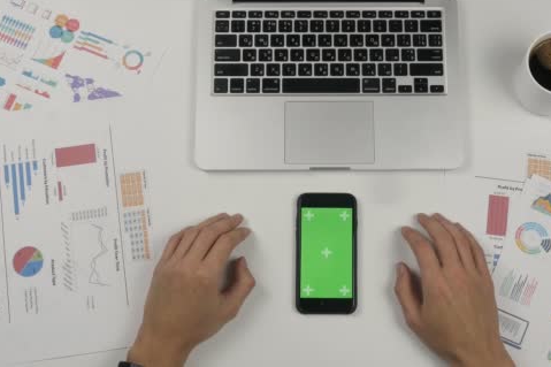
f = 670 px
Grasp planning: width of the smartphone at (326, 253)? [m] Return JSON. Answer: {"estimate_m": 0.068}
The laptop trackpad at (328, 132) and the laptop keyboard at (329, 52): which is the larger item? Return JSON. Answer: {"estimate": "laptop keyboard"}
